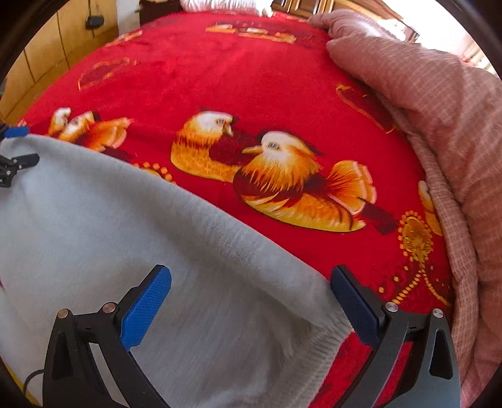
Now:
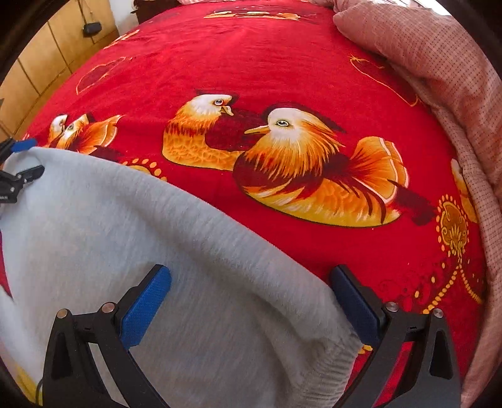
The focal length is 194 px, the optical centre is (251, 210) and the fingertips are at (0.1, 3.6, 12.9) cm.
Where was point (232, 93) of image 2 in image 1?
[232, 113]
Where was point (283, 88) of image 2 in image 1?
[275, 112]
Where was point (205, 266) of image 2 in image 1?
[209, 258]
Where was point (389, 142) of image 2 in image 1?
[362, 165]
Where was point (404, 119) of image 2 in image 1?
[378, 145]
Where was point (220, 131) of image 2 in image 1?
[222, 148]
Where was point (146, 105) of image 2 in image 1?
[152, 113]
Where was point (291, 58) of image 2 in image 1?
[284, 83]
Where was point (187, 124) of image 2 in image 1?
[194, 138]
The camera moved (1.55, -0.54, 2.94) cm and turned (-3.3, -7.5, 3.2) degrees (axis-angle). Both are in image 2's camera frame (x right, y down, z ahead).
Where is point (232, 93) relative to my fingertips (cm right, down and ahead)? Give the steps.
Same point in image 1: (232, 113)
Lens distortion: large, but it has little effect on this depth
With the camera's turn undone = (232, 113) rotated by (3.3, 7.5, -3.2) degrees = (251, 100)
Disparity in x = 251 - 232 = 19 px
Pixels from centre = 251 - 251 = 0 px
Depth = (focal length × move right - pixels from centre × move ahead) / disparity = (194 × 1.55 - 0 × 2.94) / 19 = (300.7 - 0) / 19 = 300.7 / 19 = 15.8 cm
Right of the camera ≈ -1.8 cm
Down from the camera ≈ -11.2 cm
From the fingertips = (right, down, depth) - fingertips = (-1.8, -11.2, 15.8) - (0.1, 3.6, 12.9) = (-1.9, -14.8, 2.9) cm
Between the fingers? no
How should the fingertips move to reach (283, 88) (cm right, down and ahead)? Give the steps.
Same point in image 1: (275, 112)
Lens distortion: too large to triangulate
Depth by eye ≈ 16.1 cm
Right of the camera ≈ 3.1 cm
Down from the camera ≈ -12.0 cm
From the fingertips = (right, down, depth) - fingertips = (3.1, -12.0, 16.1) - (0.1, 3.6, 12.9) = (3.0, -15.6, 3.2) cm
Between the fingers? no
